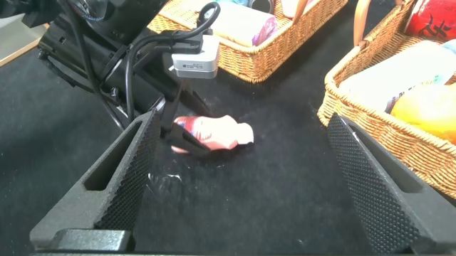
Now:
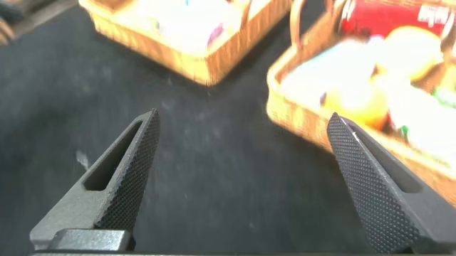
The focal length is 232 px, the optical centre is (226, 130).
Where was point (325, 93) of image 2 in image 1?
[394, 98]
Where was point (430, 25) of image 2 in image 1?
out of view
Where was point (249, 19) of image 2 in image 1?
[303, 13]
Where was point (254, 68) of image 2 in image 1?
[304, 67]
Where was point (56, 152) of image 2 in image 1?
[97, 142]
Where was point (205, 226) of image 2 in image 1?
[248, 235]
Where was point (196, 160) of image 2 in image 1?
[239, 162]
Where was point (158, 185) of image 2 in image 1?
[198, 186]
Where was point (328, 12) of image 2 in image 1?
[397, 5]
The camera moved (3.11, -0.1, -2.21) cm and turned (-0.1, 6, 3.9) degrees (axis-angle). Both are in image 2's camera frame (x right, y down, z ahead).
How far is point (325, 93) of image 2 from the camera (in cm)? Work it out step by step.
In image 1: (394, 98)
Lens distortion: small
With the camera's turn undone = (394, 98) rotated by (0.1, -6, -3.9) degrees = (357, 90)
Parallax in x = 357 - 325 = 32 px
Pixels from centre = 357 - 226 = 131 px
Depth = (focal length × move right - pixels from centre × move ahead) / parallax = (232 × 3.11 - 131 × (-2.21)) / 32 = (721.52 - (-289.51)) / 32 = 1011.03 / 32 = 31.6 cm
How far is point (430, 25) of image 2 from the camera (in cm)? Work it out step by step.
In image 1: out of view, so can't triangulate
Estimated depth ≈ 34.3 cm
